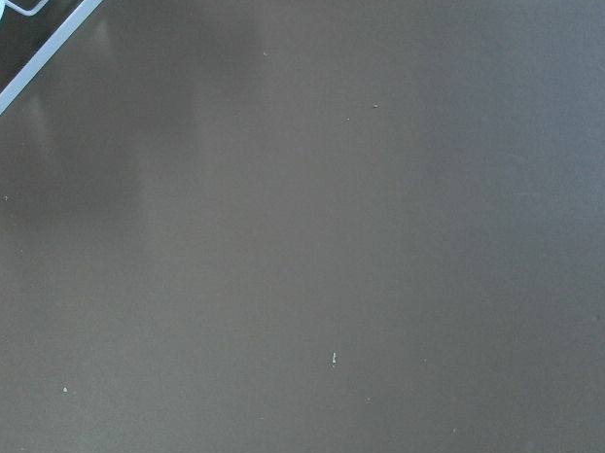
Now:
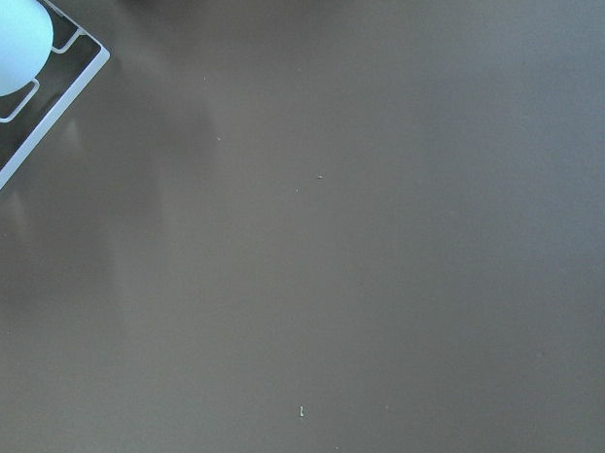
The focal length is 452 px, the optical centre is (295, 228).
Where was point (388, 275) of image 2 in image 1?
[440, 220]
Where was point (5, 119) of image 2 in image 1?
[28, 11]
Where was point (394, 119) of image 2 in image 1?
[463, 46]
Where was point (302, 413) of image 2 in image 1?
[334, 360]
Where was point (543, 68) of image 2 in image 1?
out of view
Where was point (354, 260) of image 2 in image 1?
[405, 200]
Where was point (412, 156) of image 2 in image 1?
[479, 91]
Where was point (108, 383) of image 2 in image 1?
[128, 312]
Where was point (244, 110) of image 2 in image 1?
[296, 23]
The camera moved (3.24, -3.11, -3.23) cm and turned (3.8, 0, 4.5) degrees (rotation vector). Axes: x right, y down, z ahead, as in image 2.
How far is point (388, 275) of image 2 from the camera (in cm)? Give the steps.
Same point in image 1: (440, 220)
Lens distortion: small
Corrected for the turn = (440, 220) rotated by (-3.8, 0, -4.5) degrees = (440, 239)
Disparity in x = 440 − 388 = 52 px
Pixels from centre = 440 − 295 = 145 px
Depth = (focal length × move right − pixels from centre × move ahead) / disparity = (452 × 3.24 − 145 × (-3.23)) / 52 = (1464.48 − (-468.35)) / 52 = 1932.83 / 52 = 37.2 cm
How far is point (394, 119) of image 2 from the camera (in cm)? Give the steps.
Same point in image 1: (463, 46)
Lens distortion: small
Corrected for the turn = (463, 46) rotated by (-3.8, 0, -4.5) degrees = (446, 68)
Disparity in x = 446 − 394 = 52 px
Pixels from centre = 446 − 295 = 151 px
Depth = (focal length × move right − pixels from centre × move ahead) / disparity = (452 × 3.24 − 151 × (-3.23)) / 52 = (1464.48 − (-487.73)) / 52 = 1952.21 / 52 = 37.5 cm
